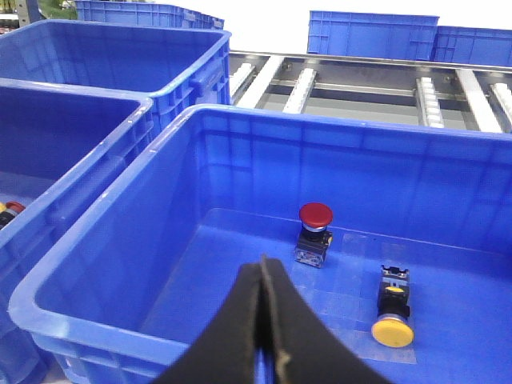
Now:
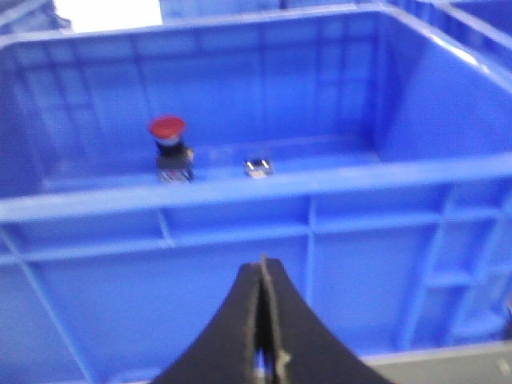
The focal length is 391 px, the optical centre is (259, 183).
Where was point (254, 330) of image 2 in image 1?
on the gripper
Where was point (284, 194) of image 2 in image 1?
out of view
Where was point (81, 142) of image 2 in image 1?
[232, 195]
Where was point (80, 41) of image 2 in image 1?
[259, 118]
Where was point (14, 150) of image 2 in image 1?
[184, 200]
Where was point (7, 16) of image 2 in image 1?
[195, 68]
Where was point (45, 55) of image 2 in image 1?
[226, 123]
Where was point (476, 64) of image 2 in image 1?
out of view
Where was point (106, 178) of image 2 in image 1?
[247, 235]
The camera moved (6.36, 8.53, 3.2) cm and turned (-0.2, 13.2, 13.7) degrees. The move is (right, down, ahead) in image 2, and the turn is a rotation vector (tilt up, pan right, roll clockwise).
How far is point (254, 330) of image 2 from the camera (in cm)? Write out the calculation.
Match in image 1: it moves with the camera, so can't triangulate
Estimated depth ≈ 7.9 cm
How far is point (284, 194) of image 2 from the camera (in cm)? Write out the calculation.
Match in image 1: out of view, so can't triangulate
Estimated depth ≈ 16.5 cm
